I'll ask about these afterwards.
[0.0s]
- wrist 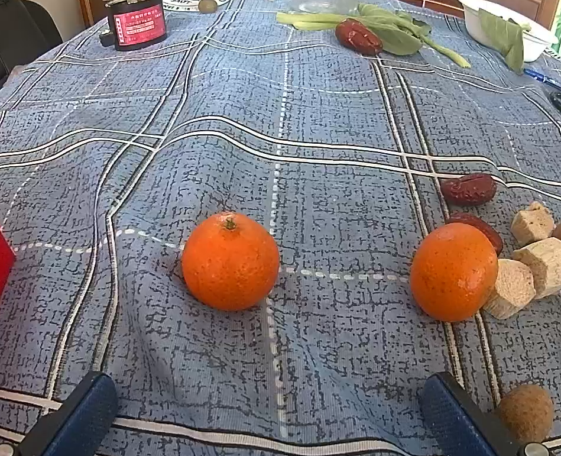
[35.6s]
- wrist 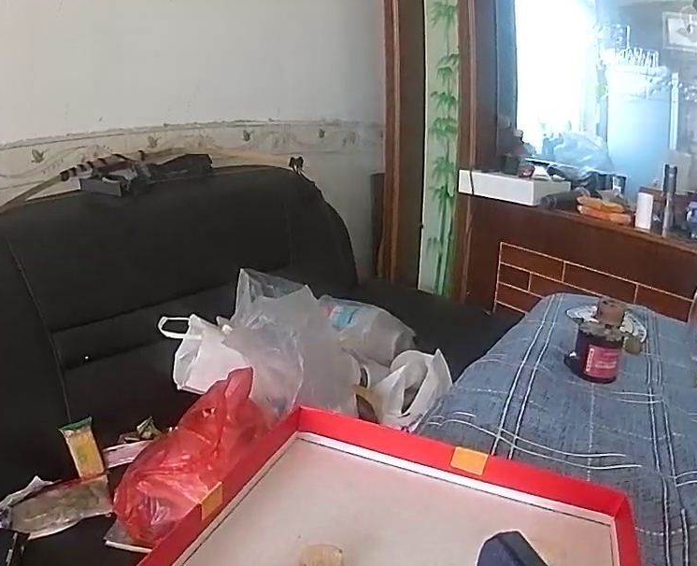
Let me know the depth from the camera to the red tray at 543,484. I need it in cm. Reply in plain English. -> It's 38.2 centimetres away.
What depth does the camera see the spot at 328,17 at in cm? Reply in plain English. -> Close to 172.7 centimetres.
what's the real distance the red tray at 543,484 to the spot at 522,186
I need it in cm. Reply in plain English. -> About 106.7 centimetres apart.
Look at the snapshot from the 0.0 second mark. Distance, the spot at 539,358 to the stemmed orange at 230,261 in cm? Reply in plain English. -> Roughly 12.7 centimetres in a straight line.
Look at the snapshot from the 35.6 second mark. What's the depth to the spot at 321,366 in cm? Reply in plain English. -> It's about 89.7 centimetres away.
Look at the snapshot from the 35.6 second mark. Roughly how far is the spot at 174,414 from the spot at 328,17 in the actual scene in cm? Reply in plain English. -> I'd say 132.9 centimetres.
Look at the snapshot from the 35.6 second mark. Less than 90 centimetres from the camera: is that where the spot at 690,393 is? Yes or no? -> Yes
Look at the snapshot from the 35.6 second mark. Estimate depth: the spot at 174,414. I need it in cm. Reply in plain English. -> Close to 106.9 centimetres.
